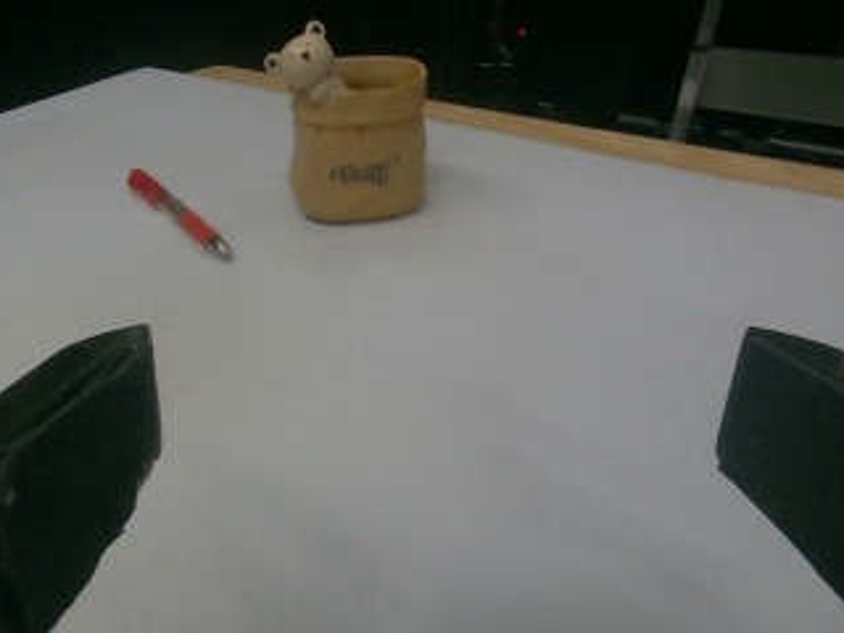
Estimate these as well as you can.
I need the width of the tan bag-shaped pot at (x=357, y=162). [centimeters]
About 7.0cm.
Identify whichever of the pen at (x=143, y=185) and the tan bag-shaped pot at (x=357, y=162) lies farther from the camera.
The pen.
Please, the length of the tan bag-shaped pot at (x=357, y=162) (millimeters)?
About 100mm.
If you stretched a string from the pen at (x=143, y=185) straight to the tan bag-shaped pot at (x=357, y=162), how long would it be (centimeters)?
About 15.9cm.
